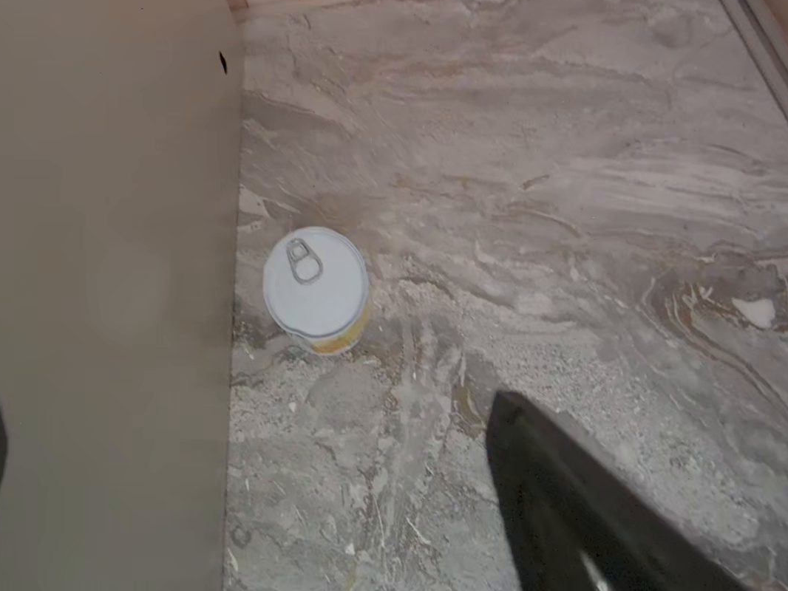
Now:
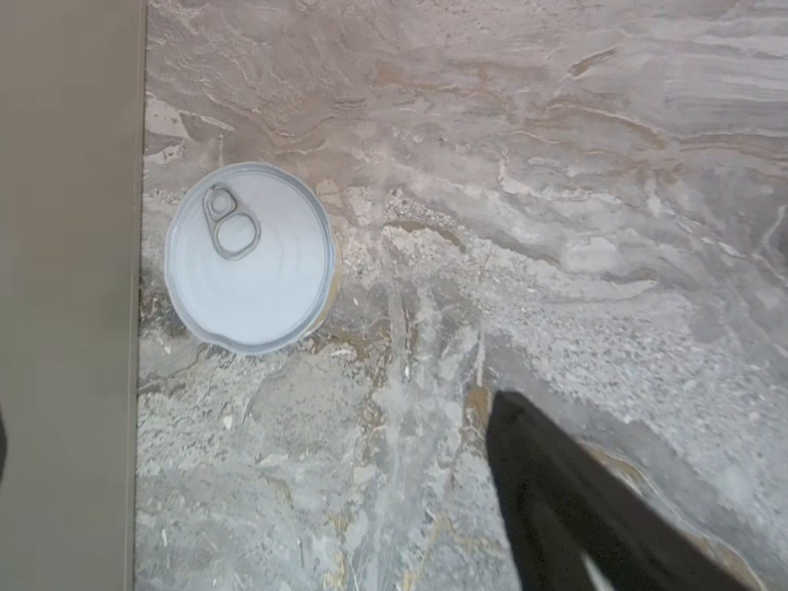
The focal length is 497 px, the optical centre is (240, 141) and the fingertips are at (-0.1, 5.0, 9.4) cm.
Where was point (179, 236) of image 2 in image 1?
[271, 267]
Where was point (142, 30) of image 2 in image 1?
[237, 143]
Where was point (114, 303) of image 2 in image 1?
[213, 323]
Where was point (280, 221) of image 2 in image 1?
[335, 264]
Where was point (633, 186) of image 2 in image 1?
[561, 261]
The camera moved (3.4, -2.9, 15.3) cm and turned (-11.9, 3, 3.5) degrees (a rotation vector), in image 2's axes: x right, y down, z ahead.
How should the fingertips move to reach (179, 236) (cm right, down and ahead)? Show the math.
Match in image 1: (271, 267)
Lens distortion: small, but non-square pixels can throw off triangulation
Depth: about 22.2 cm
Right of the camera: about -2.7 cm
Down from the camera: about 4.0 cm
From the fingertips = (right, down, depth) - fingertips = (-2.7, 4.0, 22.2) - (-0.1, 5.0, 9.4) = (-2.6, -1.0, 12.8) cm
Between the fingers? no
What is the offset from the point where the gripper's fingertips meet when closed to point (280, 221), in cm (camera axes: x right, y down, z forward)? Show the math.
Match in image 1: (335, 264)
Lens distortion: small, but non-square pixels can throw off triangulation
Depth: about 21.5 cm
Right of the camera: about 1.7 cm
Down from the camera: about 3.2 cm
From the fingertips = (right, down, depth) - fingertips = (1.7, 3.2, 21.5) - (-0.1, 5.0, 9.4) = (1.8, -1.8, 12.1) cm
Between the fingers? no
